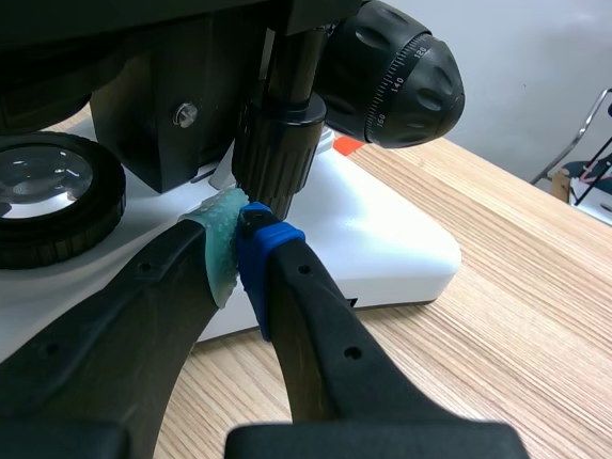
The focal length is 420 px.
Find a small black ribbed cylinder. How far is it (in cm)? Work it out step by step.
Location: (280, 154)
Opposite edges: (245, 104), (323, 129)
Apparent size = √((323 − 245)² + (129 − 104)²) = 82 px
True size ≈ 2.5 cm
Distance = focal length × true size / apparent size = 420 × 2.5 / 82 = 12.8 cm
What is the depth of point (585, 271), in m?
0.302
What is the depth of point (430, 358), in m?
0.226
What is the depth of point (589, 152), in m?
0.996
